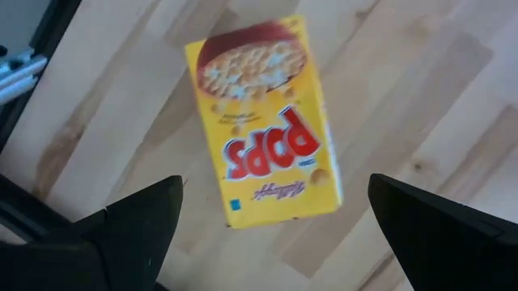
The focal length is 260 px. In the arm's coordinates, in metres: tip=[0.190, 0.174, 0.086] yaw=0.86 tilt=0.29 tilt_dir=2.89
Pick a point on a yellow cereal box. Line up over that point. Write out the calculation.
Yellow cereal box: at (267, 145)
Spot straight below the gripper: (286, 165)
Error right in the image: about -0.012 m
Error up in the image: about 0.012 m
Image right, in the arm's axes = (cos(yaw), sin(yaw)) = (cos(0.86), sin(0.86)) = (0.652, 0.758)
Image up, in the arm's axes = (-sin(yaw), cos(yaw)) = (-0.758, 0.652)
Move = error right * image right + error up * image up = -0.012 * (0.652, 0.758) + 0.012 * (-0.758, 0.652) = (-0.017, -0.001) m
New position = tip + move = (0.190, 0.174) + (-0.017, -0.001) = (0.173, 0.173) m
Length of the move = sqrt((-0.017)^2 + (-0.001)^2) = 0.017 m
Lined up before moving (within 0.02 m)? 0.017 < 0.02, so yes
